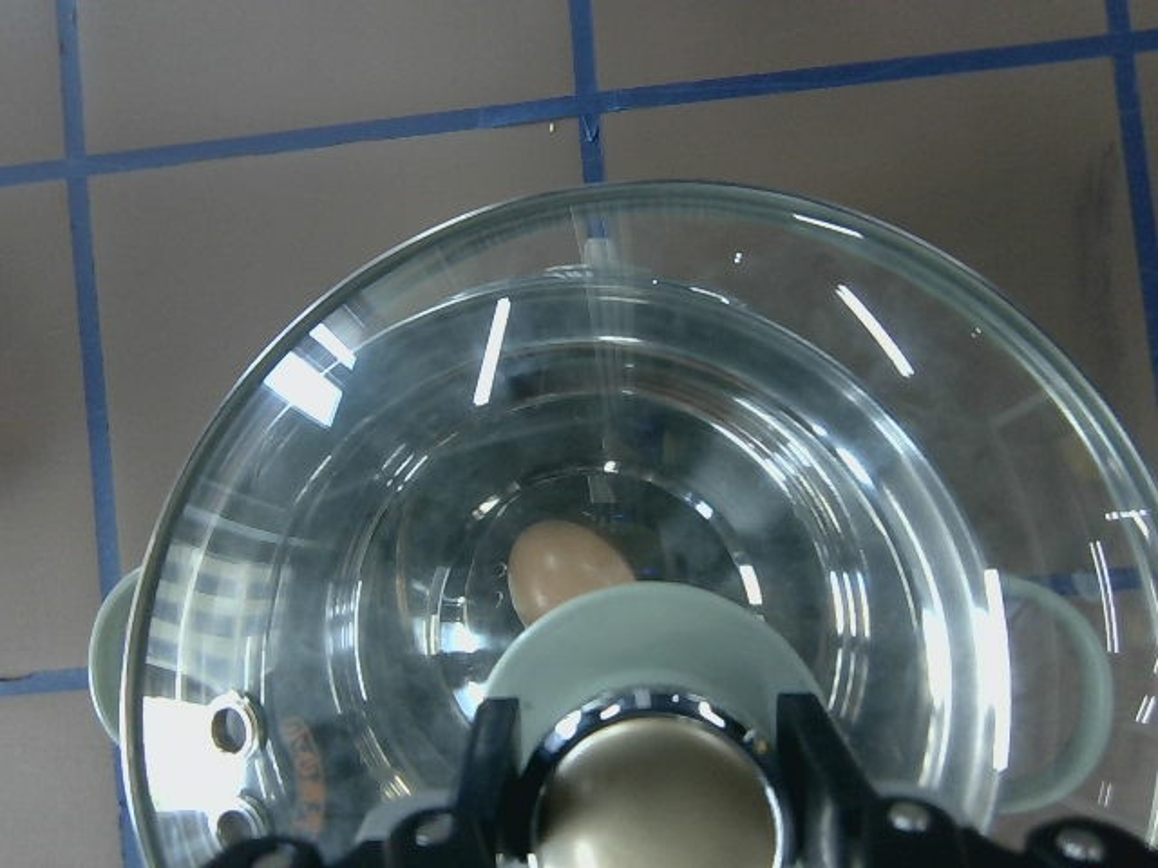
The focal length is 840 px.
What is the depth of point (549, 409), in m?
0.27
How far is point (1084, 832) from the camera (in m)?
0.10
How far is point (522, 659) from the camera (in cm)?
15.3
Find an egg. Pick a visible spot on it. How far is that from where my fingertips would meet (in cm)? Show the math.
Where the fingertips would meet: at (646, 742), depth ≈ 16.0 cm
Egg: at (561, 561), depth ≈ 29.2 cm
Forward = object depth − fingertip depth = 29.2 − 16.0 = 13.2 cm
Right of the fingertips ≈ -2.1 cm
Down from the fingertips ≈ -1.4 cm
Total distance = √(forward² + right² + down²) = √(13.2² + (-2.1)² + (-1.4)²) = 13.4 cm
